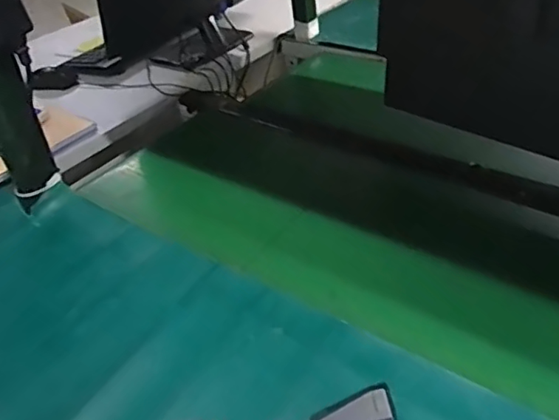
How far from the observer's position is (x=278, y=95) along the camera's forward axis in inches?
36.75

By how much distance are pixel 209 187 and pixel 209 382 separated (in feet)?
1.137

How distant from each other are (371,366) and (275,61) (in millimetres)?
876

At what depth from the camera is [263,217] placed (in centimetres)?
74.6

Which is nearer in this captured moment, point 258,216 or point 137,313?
point 137,313

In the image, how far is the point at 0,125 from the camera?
733 millimetres

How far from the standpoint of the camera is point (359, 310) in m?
0.595

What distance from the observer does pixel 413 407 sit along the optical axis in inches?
19.69

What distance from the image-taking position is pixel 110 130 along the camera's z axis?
989 millimetres

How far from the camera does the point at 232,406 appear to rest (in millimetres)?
530

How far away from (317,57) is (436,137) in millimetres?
483

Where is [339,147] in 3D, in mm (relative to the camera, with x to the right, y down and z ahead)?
(101, -108, 896)

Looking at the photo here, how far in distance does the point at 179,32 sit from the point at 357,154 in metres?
0.554

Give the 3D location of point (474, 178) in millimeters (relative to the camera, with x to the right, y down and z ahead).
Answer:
(279, -49, 770)

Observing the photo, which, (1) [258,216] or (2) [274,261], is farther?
(1) [258,216]

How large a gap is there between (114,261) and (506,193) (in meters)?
0.515

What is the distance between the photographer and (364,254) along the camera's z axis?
0.658 metres

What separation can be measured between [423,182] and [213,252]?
1.107 feet

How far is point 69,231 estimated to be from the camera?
0.741 metres

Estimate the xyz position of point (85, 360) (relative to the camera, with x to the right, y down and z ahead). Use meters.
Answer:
(-0.194, 0.145, 0.591)
